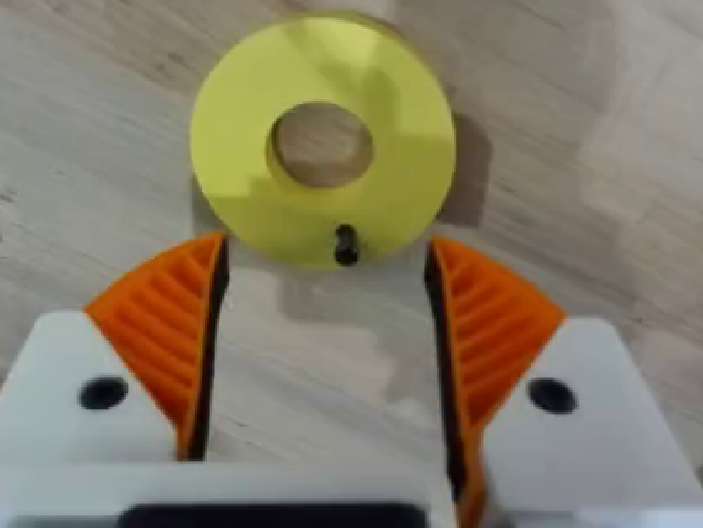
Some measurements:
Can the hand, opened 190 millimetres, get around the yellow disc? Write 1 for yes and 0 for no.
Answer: 1
